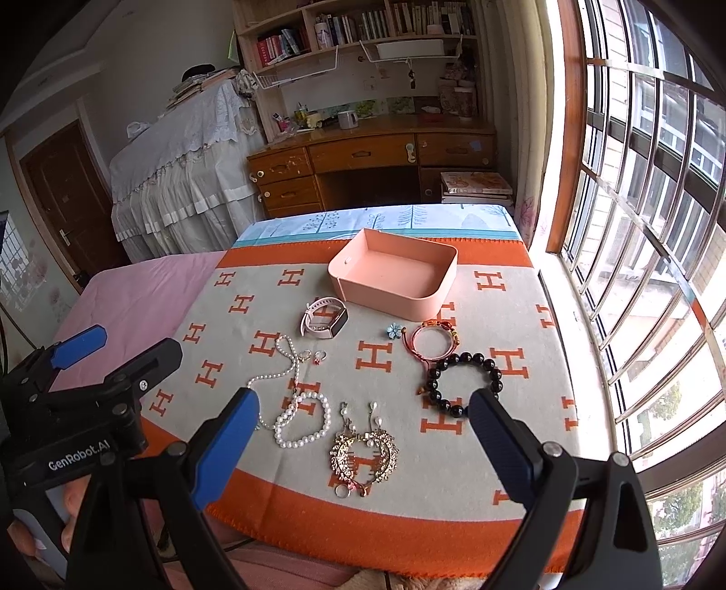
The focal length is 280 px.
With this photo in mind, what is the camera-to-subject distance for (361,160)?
1116mm

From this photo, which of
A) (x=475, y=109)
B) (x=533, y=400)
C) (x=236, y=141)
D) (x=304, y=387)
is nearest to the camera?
(x=533, y=400)

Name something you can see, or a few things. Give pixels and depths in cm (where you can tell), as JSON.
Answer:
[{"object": "short pearl bracelet", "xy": [303, 419]}, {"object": "sparkly gold necklace", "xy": [365, 454]}, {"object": "pale pink watch", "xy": [323, 317]}, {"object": "tiny blue flower", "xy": [393, 331], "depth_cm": 36.5}, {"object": "blanket", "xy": [236, 349], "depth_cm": 40.8}, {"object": "pink tray", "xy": [399, 298], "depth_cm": 35.7}]

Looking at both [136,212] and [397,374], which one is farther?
[136,212]

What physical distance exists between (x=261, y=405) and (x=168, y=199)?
1663 mm

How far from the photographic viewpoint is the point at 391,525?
0.215 metres

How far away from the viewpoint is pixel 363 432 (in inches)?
11.44

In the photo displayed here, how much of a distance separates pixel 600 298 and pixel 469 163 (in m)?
0.765

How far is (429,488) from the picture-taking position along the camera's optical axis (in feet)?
0.772

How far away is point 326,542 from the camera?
0.210 meters

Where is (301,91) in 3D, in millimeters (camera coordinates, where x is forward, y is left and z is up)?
(1267, 381, 1354)

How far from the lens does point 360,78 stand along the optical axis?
117.6 cm

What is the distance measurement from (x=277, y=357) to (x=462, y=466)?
282mm

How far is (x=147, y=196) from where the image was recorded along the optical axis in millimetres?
1324

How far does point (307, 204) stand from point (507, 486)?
1462mm

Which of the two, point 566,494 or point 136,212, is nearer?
point 566,494

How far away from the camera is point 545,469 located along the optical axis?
0.198 ft

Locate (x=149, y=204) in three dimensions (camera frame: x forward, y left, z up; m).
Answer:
(1.349, 1.450, 0.728)
